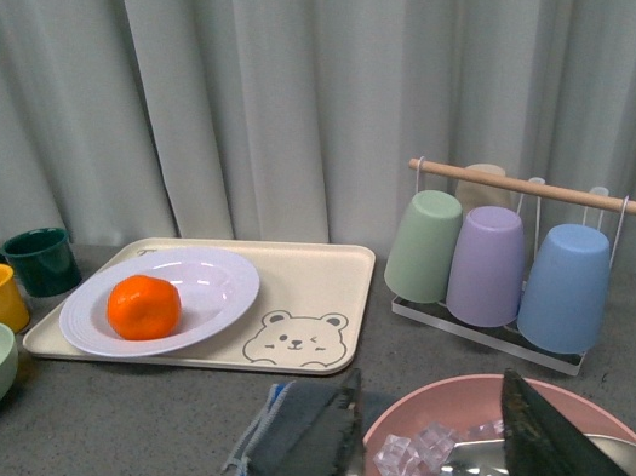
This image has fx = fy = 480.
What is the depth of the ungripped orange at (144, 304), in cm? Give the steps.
Real size: about 7.1 cm
Edge pixels: (144, 275), (144, 339)
Size in pixels = 339 - 275 = 64 px
Distance = focal length * real size / size in pixels = 480 * 7.1 / 64 = 53.2 cm
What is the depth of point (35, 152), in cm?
69.4
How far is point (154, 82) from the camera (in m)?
0.589
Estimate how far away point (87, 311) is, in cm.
55.4
